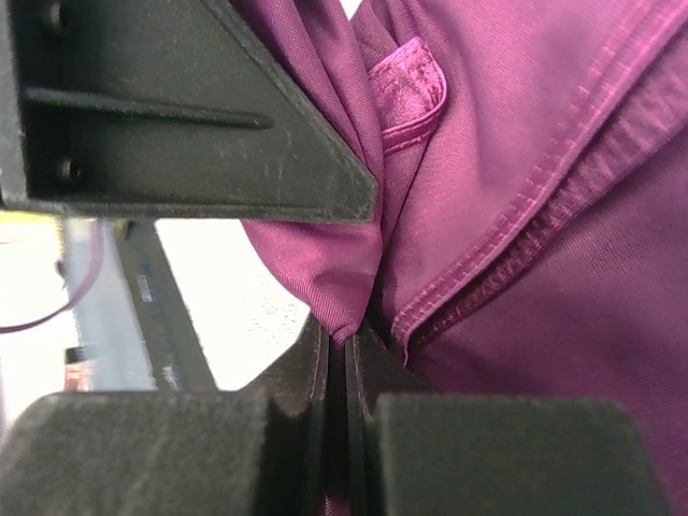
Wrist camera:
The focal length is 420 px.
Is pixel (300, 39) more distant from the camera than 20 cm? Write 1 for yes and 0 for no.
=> 0
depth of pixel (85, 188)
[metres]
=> Roughly 0.098 m
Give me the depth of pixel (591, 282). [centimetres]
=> Roughly 9.6 cm
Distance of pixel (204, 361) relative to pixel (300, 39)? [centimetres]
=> Roughly 22.7 cm
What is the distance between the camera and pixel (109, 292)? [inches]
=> Roughly 19.2 in
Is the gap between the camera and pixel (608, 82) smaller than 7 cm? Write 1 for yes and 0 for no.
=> 0
